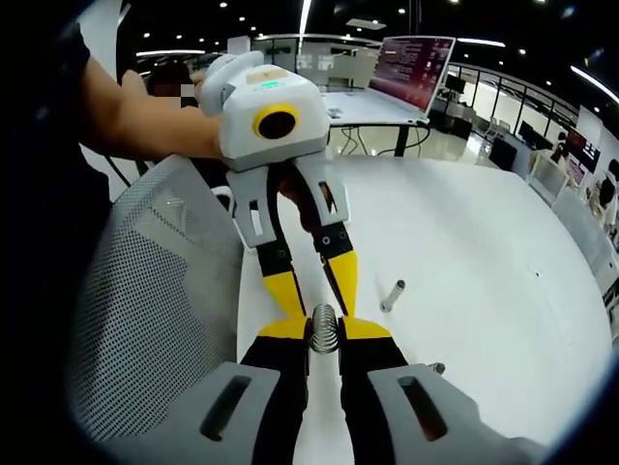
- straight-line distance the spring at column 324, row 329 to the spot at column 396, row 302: 17.3 centimetres.
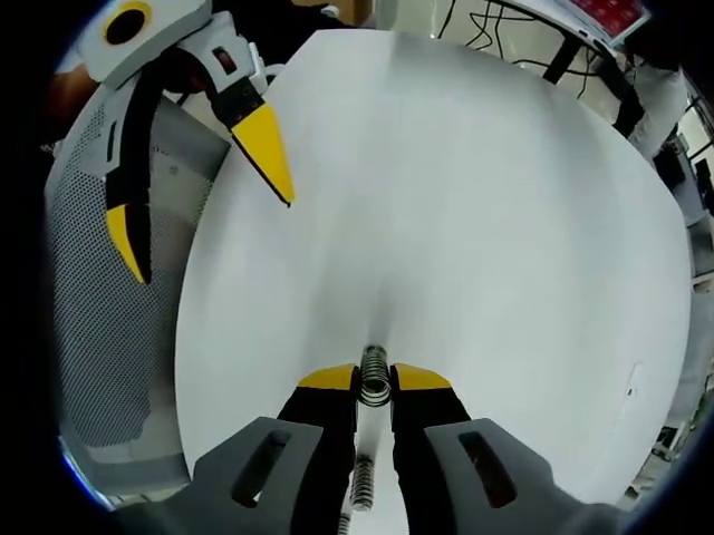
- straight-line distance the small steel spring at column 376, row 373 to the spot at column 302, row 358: 7.1 centimetres.
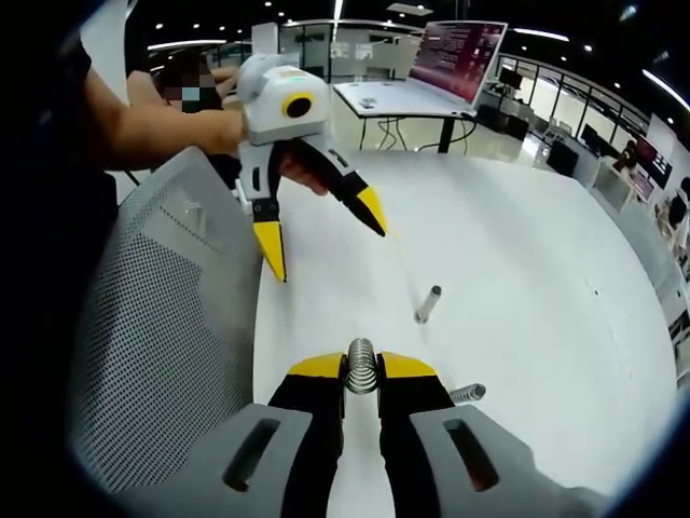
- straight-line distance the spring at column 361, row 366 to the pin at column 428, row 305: 12.8 centimetres.
